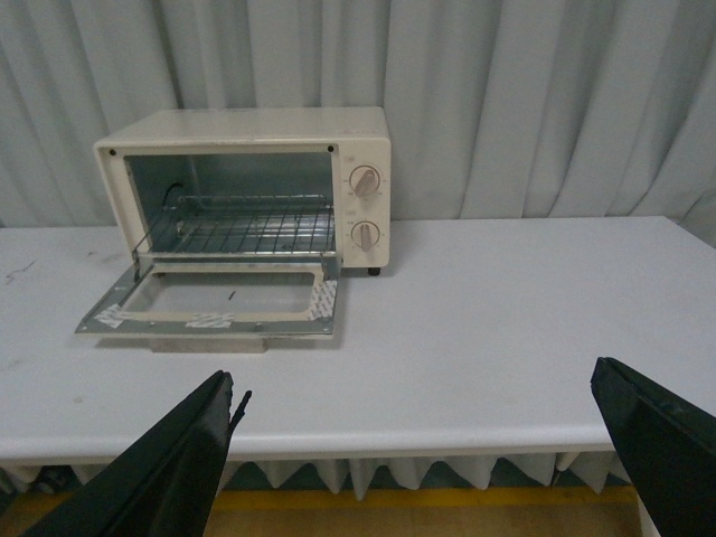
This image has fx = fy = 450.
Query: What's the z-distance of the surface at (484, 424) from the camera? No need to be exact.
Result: The depth is 416 mm.
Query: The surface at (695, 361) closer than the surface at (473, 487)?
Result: Yes
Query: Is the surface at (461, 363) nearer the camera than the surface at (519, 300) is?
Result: Yes
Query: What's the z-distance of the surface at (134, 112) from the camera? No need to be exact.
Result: That's 675 mm.
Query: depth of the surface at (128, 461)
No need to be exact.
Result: Maybe 72 mm.
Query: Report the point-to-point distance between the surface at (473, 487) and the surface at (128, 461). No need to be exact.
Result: roughly 1124 mm
